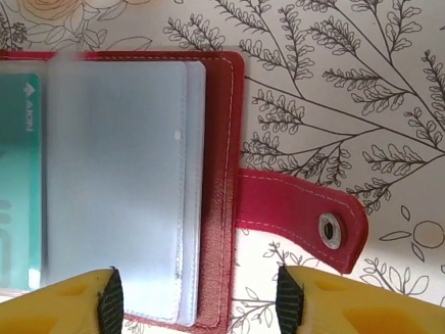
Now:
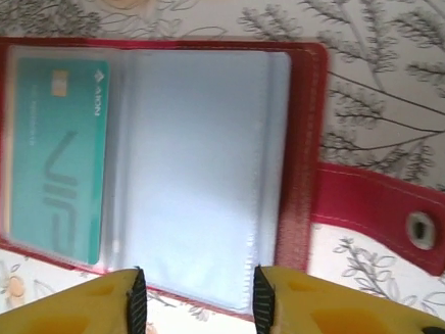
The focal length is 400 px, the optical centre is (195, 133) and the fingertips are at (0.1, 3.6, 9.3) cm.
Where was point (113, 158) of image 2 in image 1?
[43, 178]
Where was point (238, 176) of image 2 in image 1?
[163, 187]
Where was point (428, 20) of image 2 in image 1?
[340, 29]
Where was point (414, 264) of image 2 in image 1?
[327, 263]
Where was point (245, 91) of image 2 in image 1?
[167, 101]
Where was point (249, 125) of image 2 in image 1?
[172, 135]
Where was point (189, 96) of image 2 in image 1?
[114, 108]
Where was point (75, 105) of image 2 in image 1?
[0, 123]
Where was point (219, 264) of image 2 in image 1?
[149, 276]
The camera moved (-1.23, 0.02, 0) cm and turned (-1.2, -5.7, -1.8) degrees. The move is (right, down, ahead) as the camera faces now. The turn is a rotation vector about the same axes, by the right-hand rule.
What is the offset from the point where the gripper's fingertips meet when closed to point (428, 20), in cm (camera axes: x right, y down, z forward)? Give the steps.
Match in image 1: (340, 29)
Lens distortion: small
Corrected for the turn = (340, 29) rotated by (1.2, 5.7, 1.8) degrees = (391, 21)
Disparity in x = 391 − 428 = -37 px
Pixels from centre = 391 − 195 = 196 px
Depth = (focal length × move right − pixels from centre × move ahead) ÷ disparity = (400 × (-1.23) − 196 × 0) ÷ (-37) = (-492 − 0) ÷ (-37) = -492 ÷ (-37) = 13.3 cm
Right of the camera = (x − centre x) × depth ÷ focal length = (428 − 195) × 13.3 ÷ 400 = 7.7 cm
Down from the camera = (y − centre y) × depth ÷ focal length = (20 − 133) × 13.3 ÷ 400 = -3.8 cm
From the fingertips = (right, down, depth) − fingertips = (7.7, -3.8, 13.3) − (0.1, 3.6, 9.3) = (7.6, -7.4, 4.0) cm
If I closed now, would that point be between the fingertips? no
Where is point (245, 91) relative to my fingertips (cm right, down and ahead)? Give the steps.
Match in image 1: (167, 101)
Lens distortion: small
Corrected for the turn = (167, 101) rotated by (1.2, 5.7, 1.8) degrees = (208, 92)
Disparity in x = 208 − 245 = -37 px
Pixels from centre = 208 − 195 = 13 px
Depth = (focal length × move right − pixels from centre × move ahead) ÷ disparity = (400 × (-1.23) − 13 × 0) ÷ (-37) = (-492 − 0) ÷ (-37) = -492 ÷ (-37) = 13.3 cm
Right of the camera = (x − centre x) × depth ÷ focal length = (245 − 195) × 13.3 ÷ 400 = 1.7 cm
Down from the camera = (y − centre y) × depth ÷ focal length = (91 − 133) × 13.3 ÷ 400 = -1.4 cm
From the fingertips = (right, down, depth) − fingertips = (1.7, -1.4, 13.3) − (0.1, 3.6, 9.3) = (1.6, -5.0, 4.0) cm
If I closed now, would that point be between the fingertips? no
